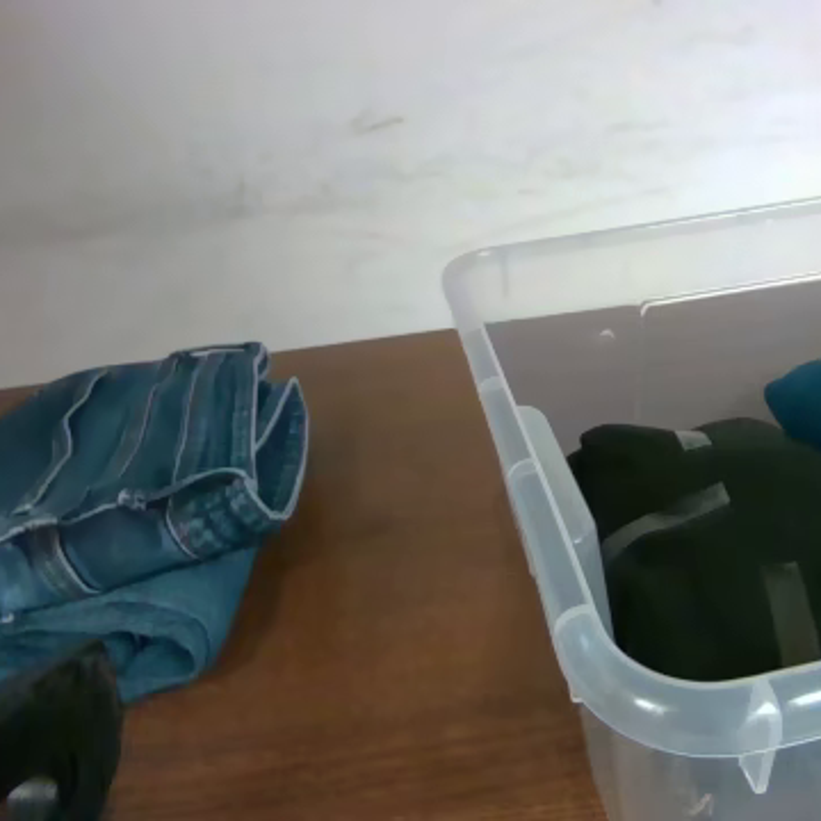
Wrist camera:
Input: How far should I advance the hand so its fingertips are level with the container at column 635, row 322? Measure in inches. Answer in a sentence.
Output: The approach depth from the fingertips to the container at column 635, row 322 is about 11.6 in.
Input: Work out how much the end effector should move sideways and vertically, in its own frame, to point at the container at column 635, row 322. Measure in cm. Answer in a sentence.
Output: The sideways and vertical offset from the gripper's axis to the container at column 635, row 322 is 7.9 cm to the right and 5.5 cm down.
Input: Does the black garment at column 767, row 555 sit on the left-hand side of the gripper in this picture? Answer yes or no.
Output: no
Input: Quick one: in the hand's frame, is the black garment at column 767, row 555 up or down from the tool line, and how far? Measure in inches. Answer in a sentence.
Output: The up/down offset of the black garment at column 767, row 555 from the tool axis, in the gripper frame, is 3.4 in down.
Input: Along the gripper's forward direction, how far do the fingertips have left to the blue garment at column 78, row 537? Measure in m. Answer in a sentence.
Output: The along-axis distance from the fingertips to the blue garment at column 78, row 537 works out to 0.194 m.
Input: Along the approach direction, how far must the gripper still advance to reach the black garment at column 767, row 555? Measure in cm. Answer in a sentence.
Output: To be level with the black garment at column 767, row 555, the gripper must still advance 14.0 cm.
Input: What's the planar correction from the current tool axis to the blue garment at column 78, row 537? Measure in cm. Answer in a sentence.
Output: The sideways and vertical offset from the gripper's axis to the blue garment at column 78, row 537 is 17.7 cm to the left and 11.9 cm down.
